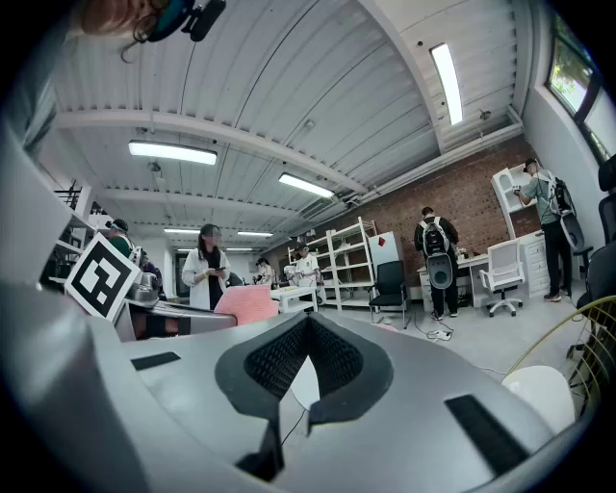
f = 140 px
Pixel (261, 211) vs pixel (297, 184): is the first one nearer the camera? Return a boolean.
=> False
Which sits in front relative to the camera, pixel (311, 131) or pixel (283, 224)?
=> pixel (311, 131)
How far is pixel (260, 175) from me, looking through this camera? Report lengths in feet. Just the number.
=> 8.2
What distance separates pixel (176, 211) from the camera? Report lengths in feet. Just the number.
=> 9.9
Length of the straight line joining pixel (176, 211) and pixel (297, 184)? Report lengths in feet. Just the number.
=> 11.1
please estimate depth for pixel (321, 247)
Report lengths in feet. Just the number.
=> 14.8
